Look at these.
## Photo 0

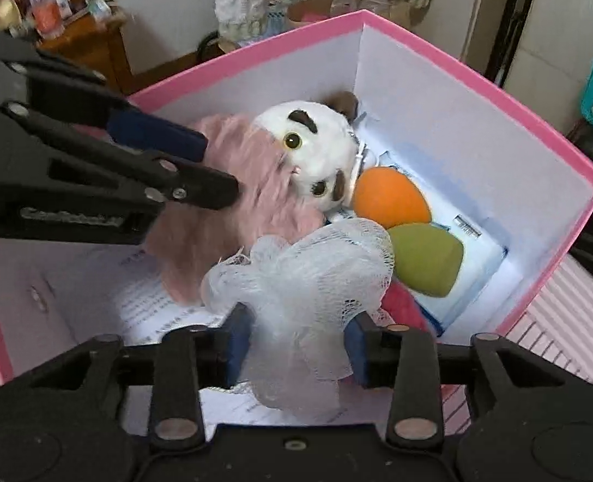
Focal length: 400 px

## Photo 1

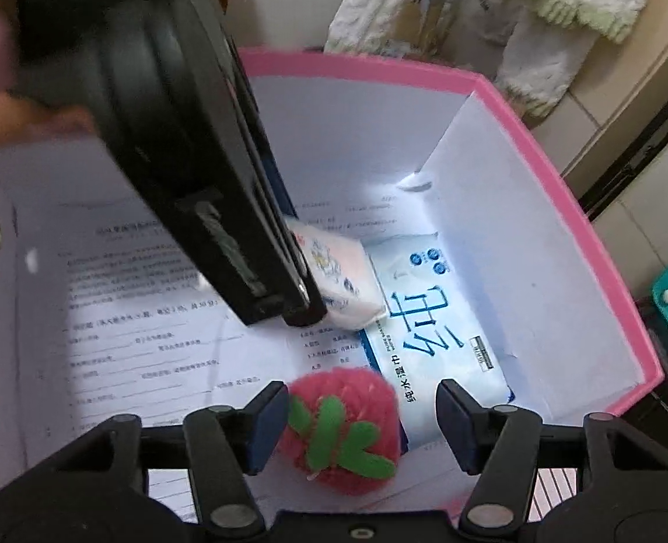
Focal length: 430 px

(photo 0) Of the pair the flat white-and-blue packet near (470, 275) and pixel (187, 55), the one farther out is pixel (187, 55).
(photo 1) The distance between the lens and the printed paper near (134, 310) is 220 millimetres.
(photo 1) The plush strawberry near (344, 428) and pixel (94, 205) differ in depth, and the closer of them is the plush strawberry near (344, 428).
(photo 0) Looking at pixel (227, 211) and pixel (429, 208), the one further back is pixel (429, 208).
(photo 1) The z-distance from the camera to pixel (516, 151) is 230 millimetres.
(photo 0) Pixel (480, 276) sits 257 millimetres from the camera.
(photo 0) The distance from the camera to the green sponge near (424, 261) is 228 millimetres.
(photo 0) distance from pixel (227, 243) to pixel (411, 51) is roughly 180 millimetres
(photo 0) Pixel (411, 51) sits 248 millimetres from the camera.
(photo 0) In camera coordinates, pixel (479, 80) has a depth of 218 millimetres.
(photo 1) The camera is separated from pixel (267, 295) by 109 millimetres.
